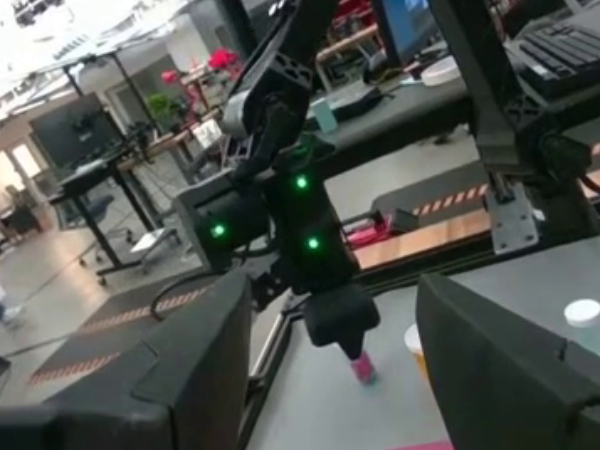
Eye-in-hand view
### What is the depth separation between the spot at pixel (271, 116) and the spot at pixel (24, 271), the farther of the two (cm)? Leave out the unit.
445.2

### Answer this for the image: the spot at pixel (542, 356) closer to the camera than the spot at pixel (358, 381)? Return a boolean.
True

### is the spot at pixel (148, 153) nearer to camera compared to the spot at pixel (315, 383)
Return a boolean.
False

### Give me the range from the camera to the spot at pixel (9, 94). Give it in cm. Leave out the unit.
455.8

